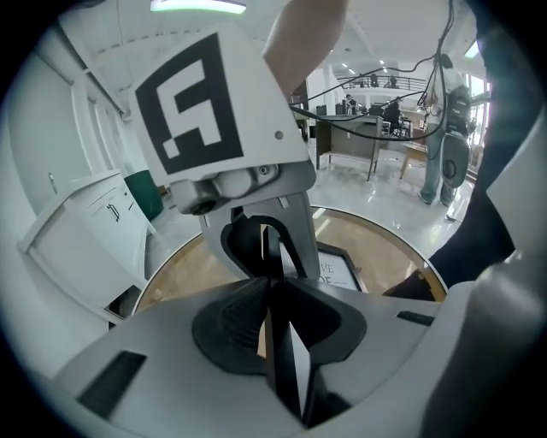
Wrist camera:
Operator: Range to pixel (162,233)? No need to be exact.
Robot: Depth: 117 cm.
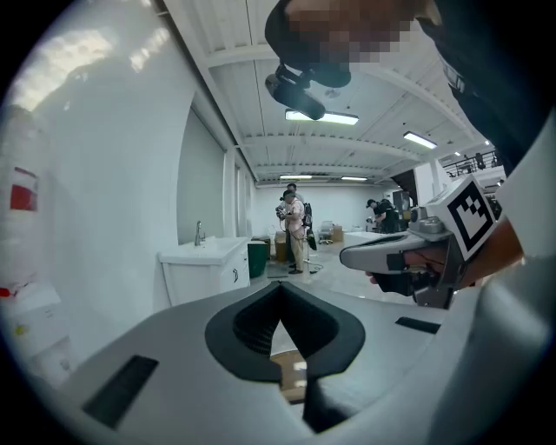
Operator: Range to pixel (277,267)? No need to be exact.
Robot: Depth: 272 cm.
